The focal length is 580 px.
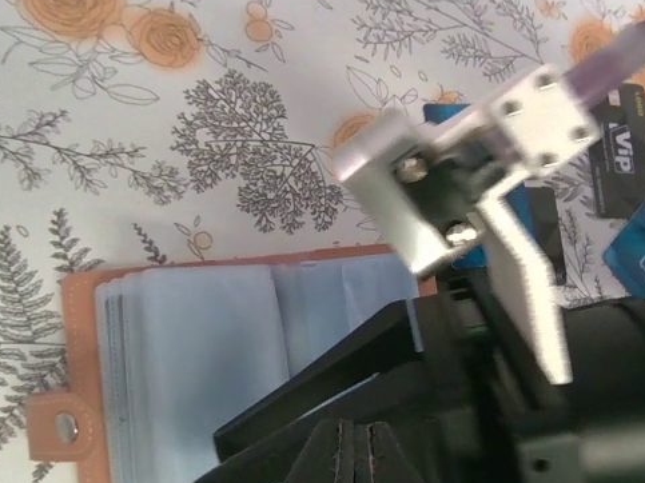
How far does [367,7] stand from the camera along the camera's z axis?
29.2 centimetres

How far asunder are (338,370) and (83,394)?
0.328ft

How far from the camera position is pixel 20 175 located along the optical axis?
0.225 meters

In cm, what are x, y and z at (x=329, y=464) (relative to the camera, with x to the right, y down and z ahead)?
(0.1, 2.9, 7.6)

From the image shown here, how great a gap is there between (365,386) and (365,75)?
179 mm

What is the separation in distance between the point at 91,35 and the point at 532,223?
0.751 feet

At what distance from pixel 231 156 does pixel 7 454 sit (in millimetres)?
142

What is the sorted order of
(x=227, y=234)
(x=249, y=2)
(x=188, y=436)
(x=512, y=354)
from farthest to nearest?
(x=249, y=2) > (x=227, y=234) > (x=188, y=436) > (x=512, y=354)

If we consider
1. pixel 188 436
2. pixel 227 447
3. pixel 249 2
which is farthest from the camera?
pixel 249 2

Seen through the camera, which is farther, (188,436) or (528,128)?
(188,436)

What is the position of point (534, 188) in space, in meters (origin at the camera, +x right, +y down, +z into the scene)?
(0.115, -0.028, 0.308)

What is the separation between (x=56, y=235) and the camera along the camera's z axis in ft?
0.742

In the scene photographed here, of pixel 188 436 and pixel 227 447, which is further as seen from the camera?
pixel 188 436

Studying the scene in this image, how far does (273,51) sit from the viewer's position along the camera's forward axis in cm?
27.0

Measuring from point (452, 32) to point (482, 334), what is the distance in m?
0.206

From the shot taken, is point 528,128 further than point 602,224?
No

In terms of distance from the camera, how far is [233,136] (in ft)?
0.841

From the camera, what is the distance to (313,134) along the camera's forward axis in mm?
270

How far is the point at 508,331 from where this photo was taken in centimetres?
15.1

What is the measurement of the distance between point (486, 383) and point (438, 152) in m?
0.057

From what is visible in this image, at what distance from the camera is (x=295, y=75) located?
0.892 ft

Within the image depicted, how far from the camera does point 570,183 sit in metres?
0.318

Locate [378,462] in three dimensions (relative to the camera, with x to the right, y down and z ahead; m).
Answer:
(0.007, 0.029, 0.075)
